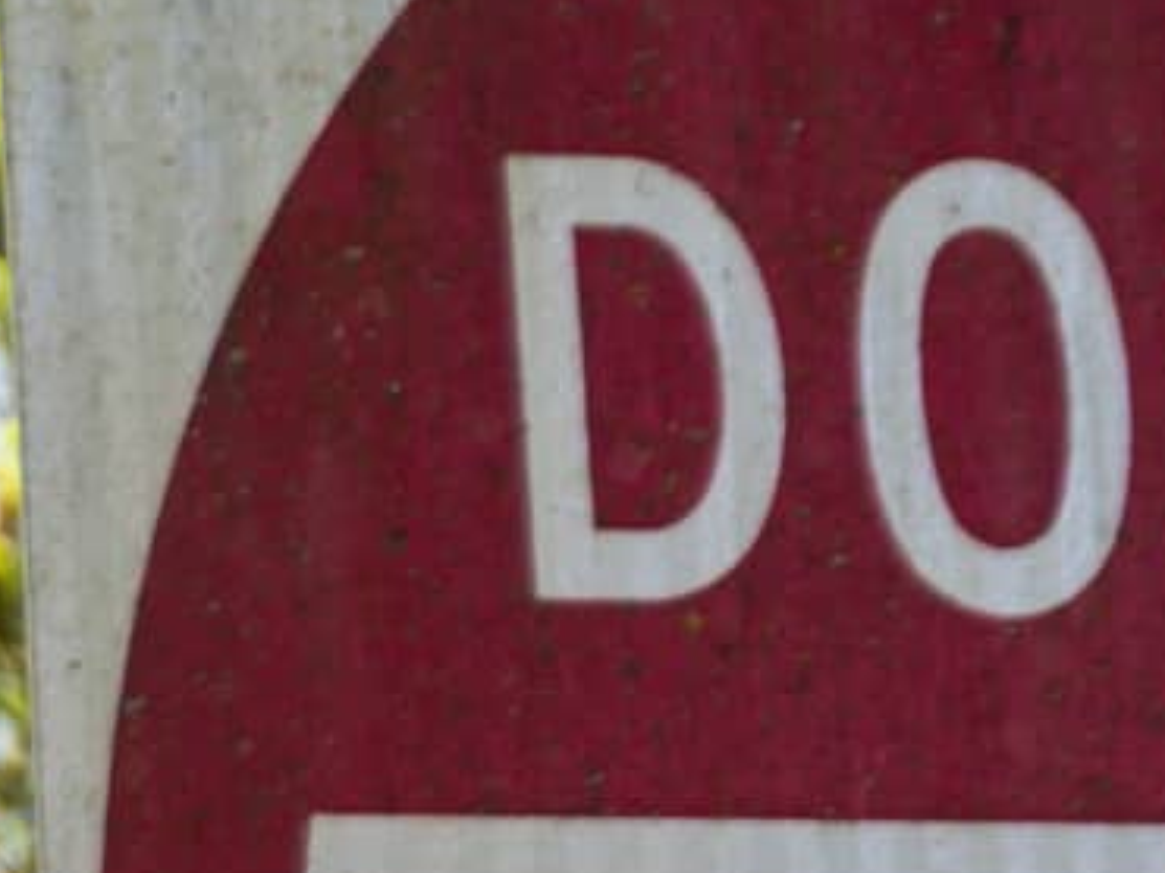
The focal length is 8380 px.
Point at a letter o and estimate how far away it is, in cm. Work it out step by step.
Pixel: (1084, 390)
Edges: (968, 164), (1018, 610)
Span in pixels = sqrt((1018 - 968)^2 + (610 - 164)^2) = 449 px
True span: about 10.6 cm
Depth = focal length * true span / span in pixels = 8380 * 10.6 / 449 = 197.8 cm
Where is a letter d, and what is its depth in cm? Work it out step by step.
Pixel: (560, 381)
Edges: (610, 164), (661, 595)
Span in pixels = sqrt((661 - 610)^2 + (595 - 164)^2) = 434 px
True span: about 10.1 cm
Depth = focal length * true span / span in pixels = 8380 * 10.1 / 434 = 195.0 cm
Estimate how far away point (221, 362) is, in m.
1.929
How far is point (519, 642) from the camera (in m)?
1.925
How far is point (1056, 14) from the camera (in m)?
1.995
